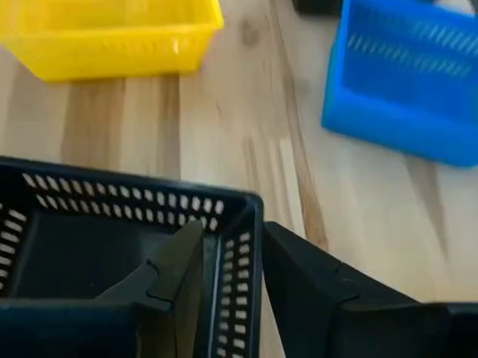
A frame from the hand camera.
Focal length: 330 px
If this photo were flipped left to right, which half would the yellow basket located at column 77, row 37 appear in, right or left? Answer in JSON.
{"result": "right"}
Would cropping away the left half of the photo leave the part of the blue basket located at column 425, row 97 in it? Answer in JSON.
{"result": "yes"}
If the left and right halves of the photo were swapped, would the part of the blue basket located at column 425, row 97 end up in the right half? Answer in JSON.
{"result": "no"}
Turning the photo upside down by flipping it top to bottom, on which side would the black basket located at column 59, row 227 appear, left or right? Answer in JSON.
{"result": "left"}
